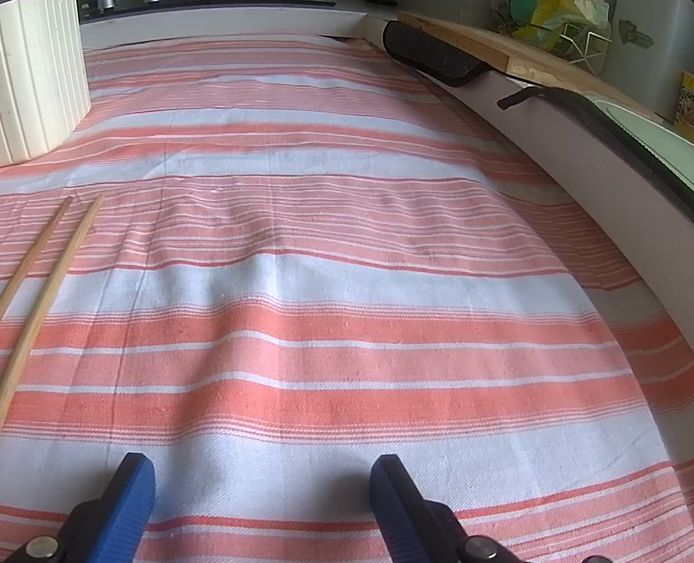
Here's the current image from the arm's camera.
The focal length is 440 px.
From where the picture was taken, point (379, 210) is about 23 cm away.
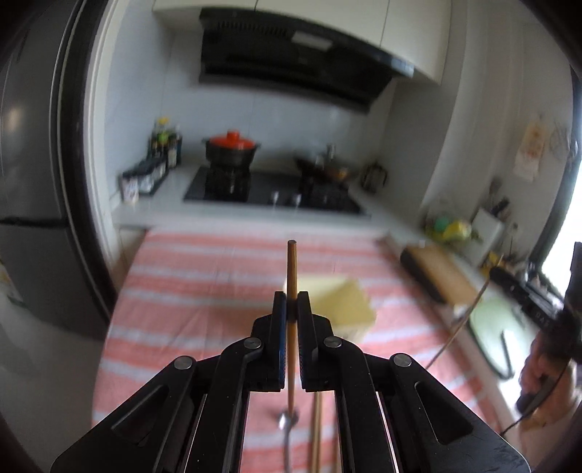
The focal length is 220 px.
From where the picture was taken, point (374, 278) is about 65 cm away.
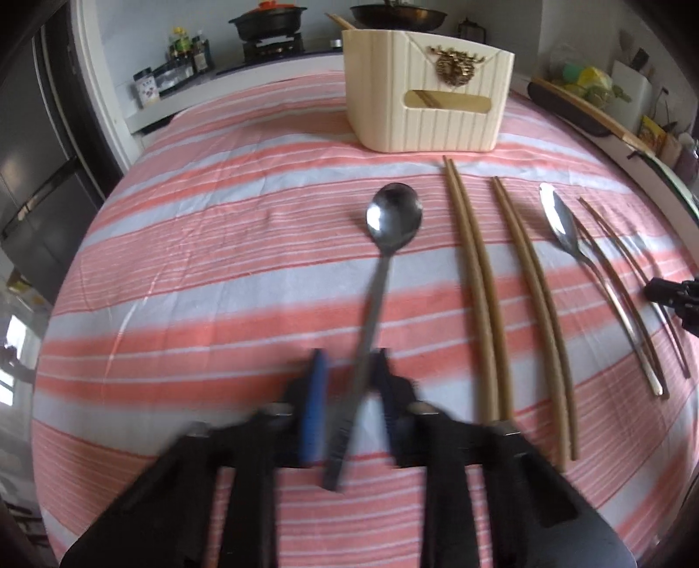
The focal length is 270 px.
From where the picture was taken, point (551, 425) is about 9 cm away.
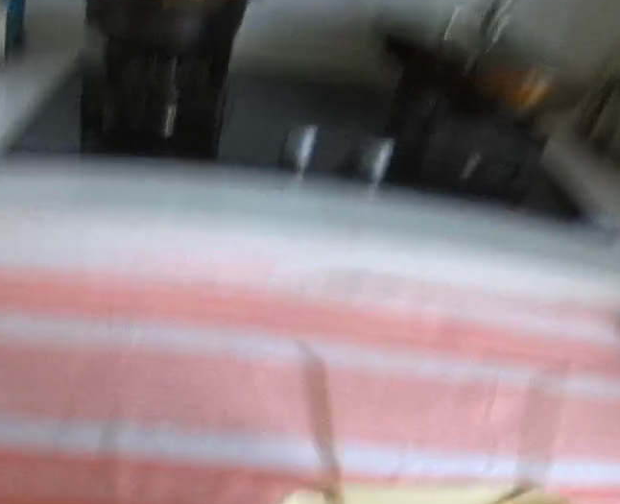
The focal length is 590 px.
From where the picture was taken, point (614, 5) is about 99 cm away.
